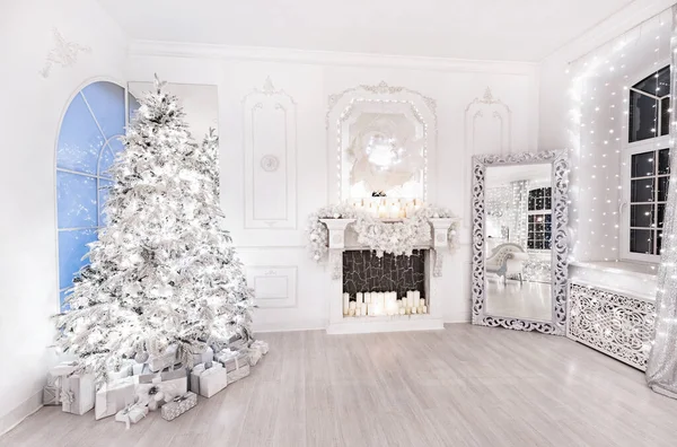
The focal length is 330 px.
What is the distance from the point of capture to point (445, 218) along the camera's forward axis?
4.13 metres

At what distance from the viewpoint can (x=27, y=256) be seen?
2475 mm

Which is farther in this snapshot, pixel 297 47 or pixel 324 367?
pixel 297 47

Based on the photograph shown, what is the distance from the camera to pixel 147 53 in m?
3.98

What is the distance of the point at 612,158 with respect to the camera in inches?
153

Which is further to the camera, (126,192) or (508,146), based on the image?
(508,146)

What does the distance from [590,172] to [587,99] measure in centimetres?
86

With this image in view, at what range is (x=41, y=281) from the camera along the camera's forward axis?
2605 millimetres

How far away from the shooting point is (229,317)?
322 cm

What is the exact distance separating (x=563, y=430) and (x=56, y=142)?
4444 millimetres

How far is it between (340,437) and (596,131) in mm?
4286

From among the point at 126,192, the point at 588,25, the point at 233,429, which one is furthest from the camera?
the point at 588,25

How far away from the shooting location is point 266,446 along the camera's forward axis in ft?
6.88

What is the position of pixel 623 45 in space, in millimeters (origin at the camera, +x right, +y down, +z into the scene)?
(2951, -1841, 3414)

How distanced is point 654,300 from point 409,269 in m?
2.41

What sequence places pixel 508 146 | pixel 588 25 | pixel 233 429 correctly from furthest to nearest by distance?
pixel 508 146 > pixel 588 25 > pixel 233 429

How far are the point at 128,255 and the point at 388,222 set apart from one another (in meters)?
2.78

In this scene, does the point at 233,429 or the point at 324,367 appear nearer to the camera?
the point at 233,429

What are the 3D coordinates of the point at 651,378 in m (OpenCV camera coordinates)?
(2.65, 1.31, 2.79)

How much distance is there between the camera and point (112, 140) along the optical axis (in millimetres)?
3566

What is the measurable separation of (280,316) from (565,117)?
14.4ft

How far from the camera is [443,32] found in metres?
3.75

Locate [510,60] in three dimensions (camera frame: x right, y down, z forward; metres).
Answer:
(2.35, -2.22, 4.49)
